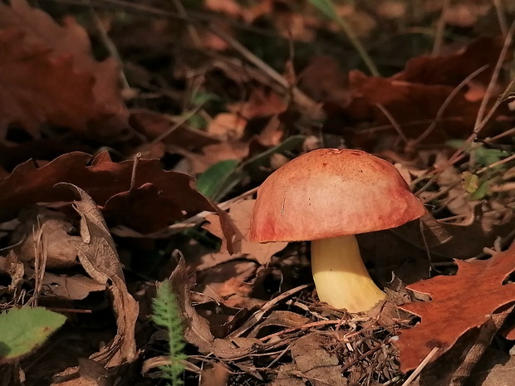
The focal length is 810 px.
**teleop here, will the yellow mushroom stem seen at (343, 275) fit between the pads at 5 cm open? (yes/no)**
yes

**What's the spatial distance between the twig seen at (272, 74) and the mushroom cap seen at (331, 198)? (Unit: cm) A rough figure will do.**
about 21 cm

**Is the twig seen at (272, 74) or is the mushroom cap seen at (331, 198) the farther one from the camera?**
the twig

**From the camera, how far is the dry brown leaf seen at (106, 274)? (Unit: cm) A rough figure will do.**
about 29 cm

